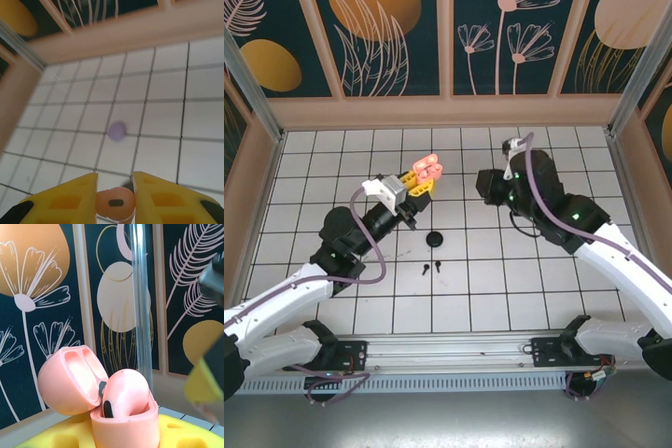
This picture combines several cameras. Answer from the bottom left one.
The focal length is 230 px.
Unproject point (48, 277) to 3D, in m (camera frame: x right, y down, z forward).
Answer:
(-0.169, -0.156, 0.623)

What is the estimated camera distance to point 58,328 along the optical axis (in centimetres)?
65.5

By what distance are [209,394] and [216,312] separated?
23.67 inches

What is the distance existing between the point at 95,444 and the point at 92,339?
0.677 m

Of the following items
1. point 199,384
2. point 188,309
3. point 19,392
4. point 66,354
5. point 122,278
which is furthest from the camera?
point 122,278

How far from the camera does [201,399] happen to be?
0.173 meters

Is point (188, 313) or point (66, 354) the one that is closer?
point (66, 354)

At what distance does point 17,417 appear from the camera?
0.589m

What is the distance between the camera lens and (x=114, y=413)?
0.211ft

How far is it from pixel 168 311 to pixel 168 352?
0.154 metres

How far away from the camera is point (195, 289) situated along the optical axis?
0.731 meters

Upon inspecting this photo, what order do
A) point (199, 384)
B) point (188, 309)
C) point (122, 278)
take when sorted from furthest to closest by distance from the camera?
point (122, 278) → point (188, 309) → point (199, 384)

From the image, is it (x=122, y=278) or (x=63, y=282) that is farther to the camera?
(x=122, y=278)

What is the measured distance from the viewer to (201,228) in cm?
68.1

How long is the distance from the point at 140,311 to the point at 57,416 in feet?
1.565

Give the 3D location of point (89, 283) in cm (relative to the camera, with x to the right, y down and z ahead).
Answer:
(-7.0, -16.2, 72.0)

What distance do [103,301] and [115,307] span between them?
0.205 feet

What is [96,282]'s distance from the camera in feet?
2.429

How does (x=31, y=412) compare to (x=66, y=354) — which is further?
(x=31, y=412)

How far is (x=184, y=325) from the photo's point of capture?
2.565 feet

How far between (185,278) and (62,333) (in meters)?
0.438

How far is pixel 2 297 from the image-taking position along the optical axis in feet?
1.790

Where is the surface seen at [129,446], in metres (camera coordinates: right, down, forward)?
(0.005, 0.030, 0.060)
